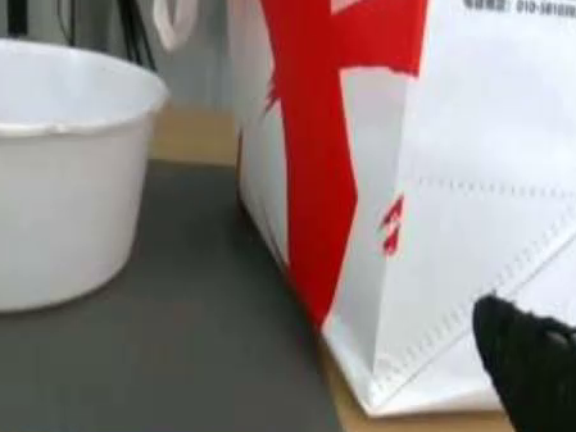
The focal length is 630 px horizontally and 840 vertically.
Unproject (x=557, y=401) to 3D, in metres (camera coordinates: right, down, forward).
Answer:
(0.044, 0.023, 0.110)

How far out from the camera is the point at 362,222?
319mm

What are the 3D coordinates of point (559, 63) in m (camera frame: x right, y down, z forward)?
(0.118, -0.049, 0.310)

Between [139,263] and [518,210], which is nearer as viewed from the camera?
[518,210]

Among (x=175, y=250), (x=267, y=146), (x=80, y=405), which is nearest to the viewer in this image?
(x=80, y=405)

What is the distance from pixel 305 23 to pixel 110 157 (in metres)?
0.122

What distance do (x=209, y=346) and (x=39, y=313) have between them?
10.8 cm

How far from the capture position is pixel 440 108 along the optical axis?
30.2cm

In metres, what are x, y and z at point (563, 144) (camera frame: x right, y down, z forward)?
(0.124, -0.023, 0.318)

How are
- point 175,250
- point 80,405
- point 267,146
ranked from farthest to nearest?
point 175,250, point 267,146, point 80,405

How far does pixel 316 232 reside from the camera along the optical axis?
352 millimetres

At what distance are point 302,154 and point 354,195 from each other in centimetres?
4.6

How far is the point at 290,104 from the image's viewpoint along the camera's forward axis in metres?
0.359

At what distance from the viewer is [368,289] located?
32.1cm

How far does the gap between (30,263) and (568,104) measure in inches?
11.02

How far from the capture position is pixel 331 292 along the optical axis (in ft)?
1.128

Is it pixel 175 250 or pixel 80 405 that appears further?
pixel 175 250

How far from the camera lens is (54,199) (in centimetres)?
33.5

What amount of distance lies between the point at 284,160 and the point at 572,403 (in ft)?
0.909

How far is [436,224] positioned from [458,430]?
89mm

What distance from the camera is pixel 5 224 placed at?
0.325 meters

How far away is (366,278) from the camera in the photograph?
0.322 metres
